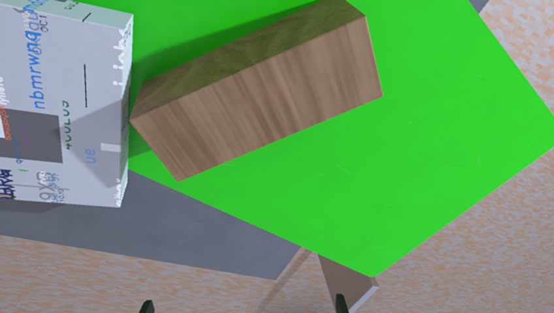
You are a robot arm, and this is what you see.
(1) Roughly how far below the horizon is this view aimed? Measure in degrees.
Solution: About 52 deg.
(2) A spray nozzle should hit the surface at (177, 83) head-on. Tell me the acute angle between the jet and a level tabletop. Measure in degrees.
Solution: About 0 deg.
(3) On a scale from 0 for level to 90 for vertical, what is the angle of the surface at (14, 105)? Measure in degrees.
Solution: About 0 deg.
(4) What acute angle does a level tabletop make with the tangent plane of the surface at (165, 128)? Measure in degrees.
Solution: About 0 deg.
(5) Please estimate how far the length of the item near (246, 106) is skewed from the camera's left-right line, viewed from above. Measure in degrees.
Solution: About 21 deg.
